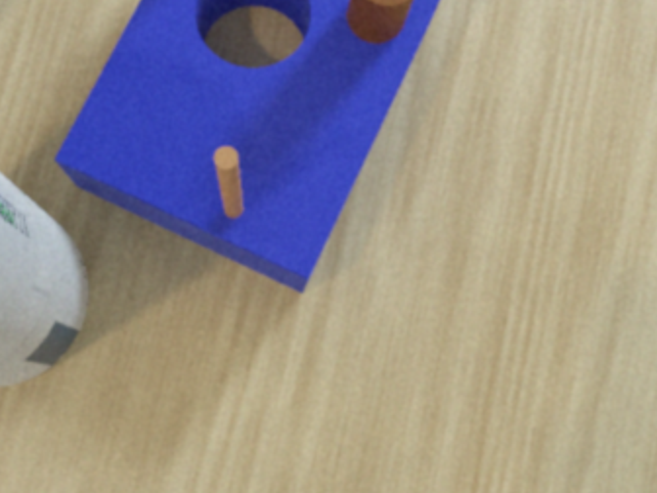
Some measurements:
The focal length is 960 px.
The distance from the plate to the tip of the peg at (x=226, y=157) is 5 cm.
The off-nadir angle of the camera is 10 degrees.
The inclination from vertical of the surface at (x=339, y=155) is 90 degrees.
